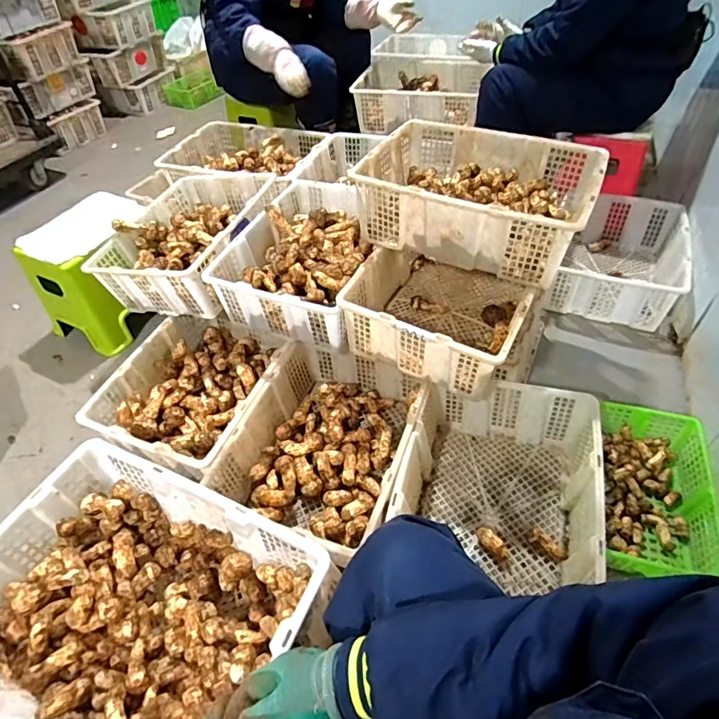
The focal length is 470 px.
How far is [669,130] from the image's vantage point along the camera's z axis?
5.799 ft

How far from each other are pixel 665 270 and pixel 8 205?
2408 millimetres

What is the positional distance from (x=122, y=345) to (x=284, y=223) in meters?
0.61

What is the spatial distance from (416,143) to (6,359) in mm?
1293

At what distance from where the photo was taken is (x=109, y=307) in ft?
4.28

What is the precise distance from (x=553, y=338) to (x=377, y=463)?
59.9cm

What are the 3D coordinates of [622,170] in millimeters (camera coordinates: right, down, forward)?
(849, -607, 1524)

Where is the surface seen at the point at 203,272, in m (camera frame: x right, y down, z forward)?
(-0.349, -0.194, 1.060)

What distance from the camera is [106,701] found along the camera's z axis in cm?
63.0

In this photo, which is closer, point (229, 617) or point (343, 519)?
point (229, 617)

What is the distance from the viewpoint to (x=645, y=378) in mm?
1157

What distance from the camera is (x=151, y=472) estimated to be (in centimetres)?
75.1

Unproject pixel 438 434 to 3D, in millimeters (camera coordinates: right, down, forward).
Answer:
(186, 175, 1112)

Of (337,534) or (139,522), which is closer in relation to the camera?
(139,522)

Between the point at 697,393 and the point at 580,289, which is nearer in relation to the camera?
the point at 697,393

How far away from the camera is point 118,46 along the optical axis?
222.2 cm

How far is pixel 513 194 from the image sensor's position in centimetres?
103.8

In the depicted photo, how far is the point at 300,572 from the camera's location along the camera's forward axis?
0.67m

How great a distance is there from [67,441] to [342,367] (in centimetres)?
70.7

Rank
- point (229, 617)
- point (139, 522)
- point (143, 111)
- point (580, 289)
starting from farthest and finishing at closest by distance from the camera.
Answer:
point (143, 111) → point (580, 289) → point (139, 522) → point (229, 617)

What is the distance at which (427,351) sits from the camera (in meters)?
0.93

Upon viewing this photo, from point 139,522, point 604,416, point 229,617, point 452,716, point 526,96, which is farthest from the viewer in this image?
point 526,96

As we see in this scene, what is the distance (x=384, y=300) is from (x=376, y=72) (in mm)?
1192
